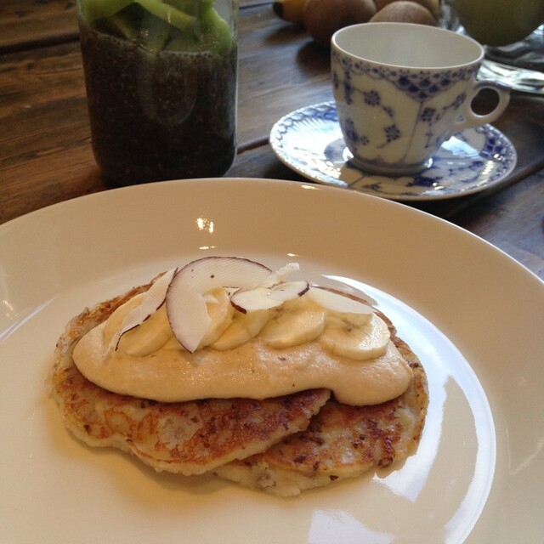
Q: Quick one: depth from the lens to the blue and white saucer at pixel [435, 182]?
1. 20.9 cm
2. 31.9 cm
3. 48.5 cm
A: 3.
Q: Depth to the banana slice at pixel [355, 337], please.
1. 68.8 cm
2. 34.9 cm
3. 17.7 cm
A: 2.
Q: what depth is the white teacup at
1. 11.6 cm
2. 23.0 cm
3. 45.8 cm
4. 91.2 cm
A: 3.
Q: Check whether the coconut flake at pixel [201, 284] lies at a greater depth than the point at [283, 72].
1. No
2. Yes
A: 1.
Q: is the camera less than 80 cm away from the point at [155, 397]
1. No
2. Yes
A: 2.
